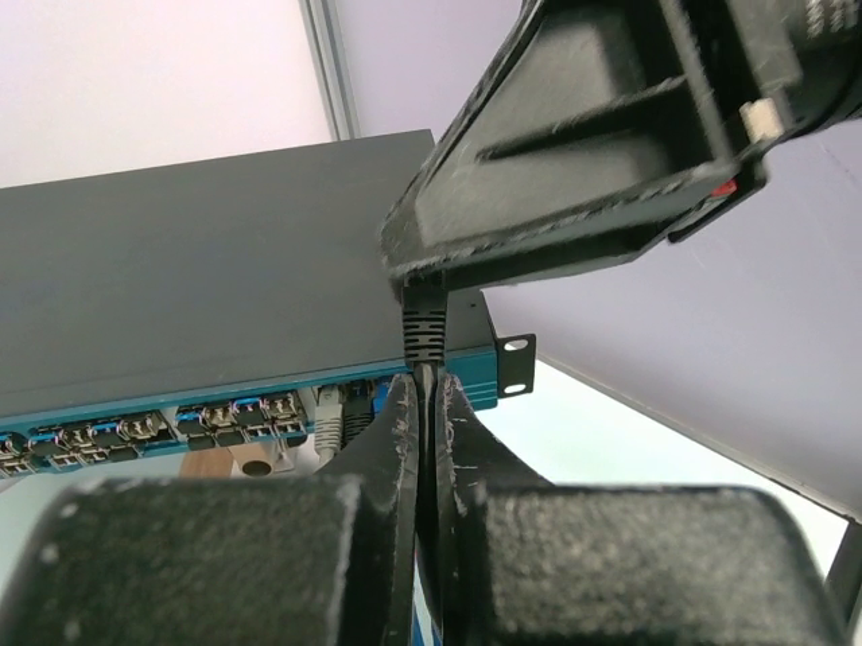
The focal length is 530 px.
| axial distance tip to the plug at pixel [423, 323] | 1.9 cm |
